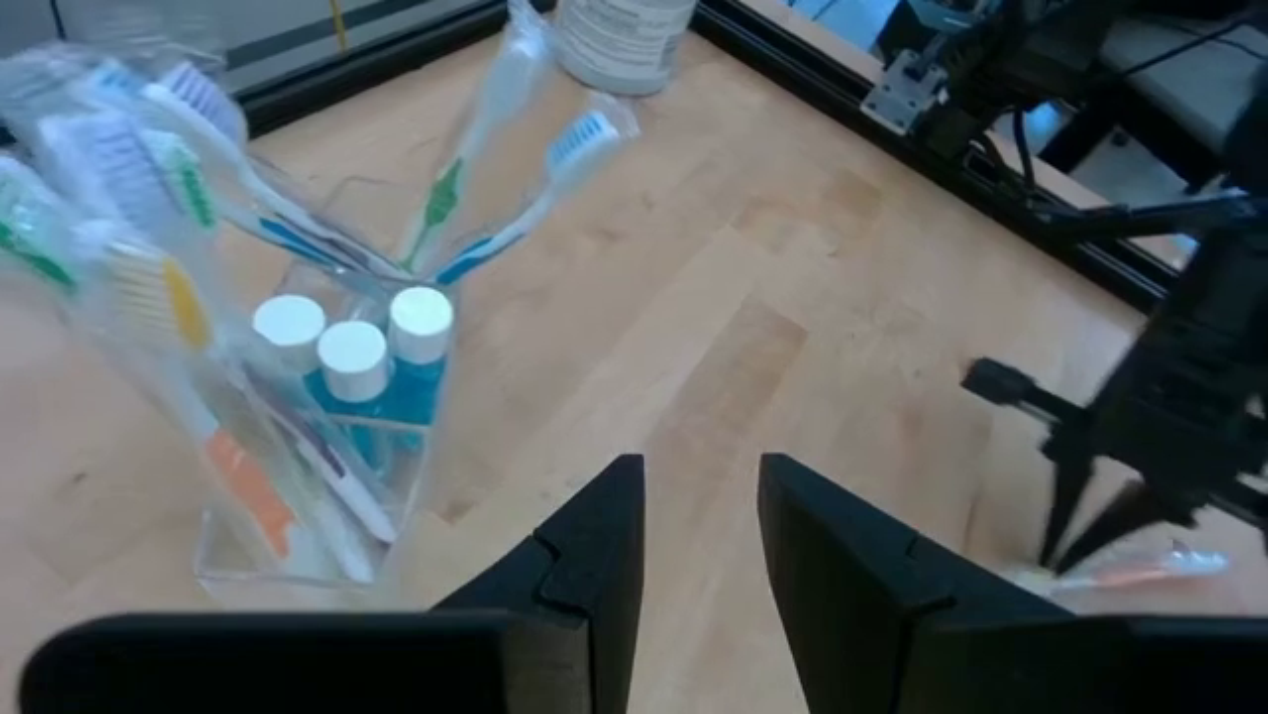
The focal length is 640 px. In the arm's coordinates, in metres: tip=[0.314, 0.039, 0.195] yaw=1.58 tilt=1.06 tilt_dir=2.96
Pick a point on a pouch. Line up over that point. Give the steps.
Pouch: pixel (260, 399)
Spot straight below the gripper: (504, 706)
Offset right in the image ≈ -0.095 m
Offset up in the image ≈ 0.051 m
Image right, in the arm's axes = (cos(yaw), sin(yaw)) = (cos(1.58), sin(1.58)) = (-0.009, 1.000)
Image up, in the arm's axes = (-sin(yaw), cos(yaw)) = (-1.000, -0.009)
Move = offset right · image right + offset up · image up = -0.095 · (-0.009, 1.000) + 0.051 · (-1.000, -0.009) = (-0.050, -0.095) m
New position = tip + move = (0.314, 0.039) + (-0.050, -0.095) = (0.264, -0.056) m
Distance to move = √((-0.050)² + (-0.095)²) = 0.107 m
Lined up to begin with (within 0.02 m)? 0.107 ≥ 0.02, so no
